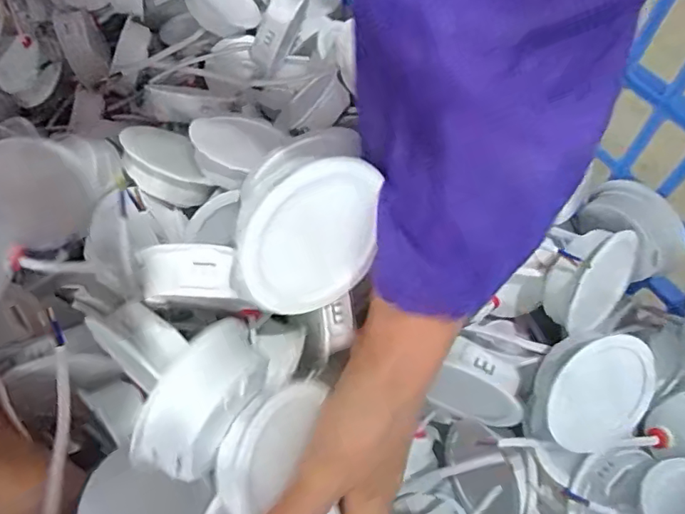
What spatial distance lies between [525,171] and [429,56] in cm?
5.2

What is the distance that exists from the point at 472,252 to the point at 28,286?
26.0 centimetres

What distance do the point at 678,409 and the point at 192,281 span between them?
285 mm

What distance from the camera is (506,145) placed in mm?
184

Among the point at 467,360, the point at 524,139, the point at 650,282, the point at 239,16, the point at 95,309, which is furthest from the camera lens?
the point at 239,16

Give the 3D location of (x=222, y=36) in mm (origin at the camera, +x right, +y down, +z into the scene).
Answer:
(-111, -202, 482)

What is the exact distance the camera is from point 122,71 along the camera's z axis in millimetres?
441

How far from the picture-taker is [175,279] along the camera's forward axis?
9.12 inches

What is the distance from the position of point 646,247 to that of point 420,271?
0.198 metres

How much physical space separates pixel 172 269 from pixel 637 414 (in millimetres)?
281

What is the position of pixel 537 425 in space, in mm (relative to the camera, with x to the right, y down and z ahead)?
(116, 101, 313)

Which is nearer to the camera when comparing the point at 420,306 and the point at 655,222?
the point at 420,306

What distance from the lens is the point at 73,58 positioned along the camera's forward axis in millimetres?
458

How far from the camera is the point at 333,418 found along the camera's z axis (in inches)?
8.86

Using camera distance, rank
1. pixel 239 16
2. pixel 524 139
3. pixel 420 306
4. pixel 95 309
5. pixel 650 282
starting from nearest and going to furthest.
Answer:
pixel 524 139 < pixel 420 306 < pixel 95 309 < pixel 650 282 < pixel 239 16

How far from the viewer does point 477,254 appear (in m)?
0.201

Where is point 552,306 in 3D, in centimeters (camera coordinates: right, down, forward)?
(12.8, 3.1, 32.3)

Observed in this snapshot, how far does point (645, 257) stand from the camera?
334 millimetres

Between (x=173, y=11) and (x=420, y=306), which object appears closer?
(x=420, y=306)

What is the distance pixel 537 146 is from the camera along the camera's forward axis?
183 millimetres

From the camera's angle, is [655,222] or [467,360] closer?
[467,360]

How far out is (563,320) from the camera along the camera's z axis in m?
0.318

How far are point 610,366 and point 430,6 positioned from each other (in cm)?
22.3
